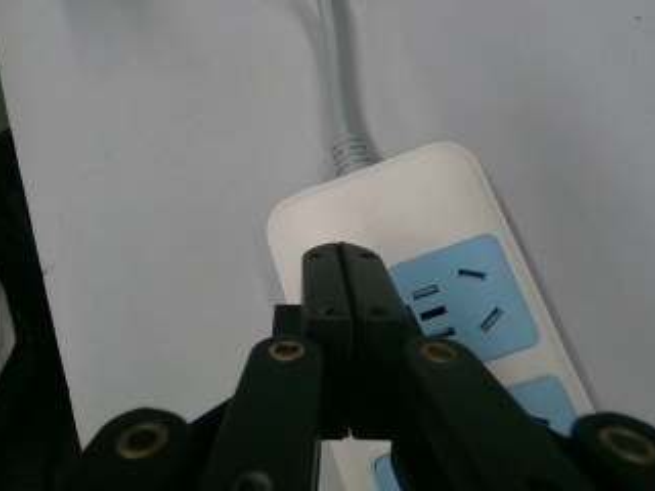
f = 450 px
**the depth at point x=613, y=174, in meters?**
0.163 m

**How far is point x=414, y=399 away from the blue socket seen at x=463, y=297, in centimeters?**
7.3 cm

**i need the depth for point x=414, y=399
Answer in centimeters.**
6.5 cm

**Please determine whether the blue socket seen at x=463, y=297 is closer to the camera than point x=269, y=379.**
no

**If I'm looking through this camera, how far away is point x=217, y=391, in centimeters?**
16.6 cm

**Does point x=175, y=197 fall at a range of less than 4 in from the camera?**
no

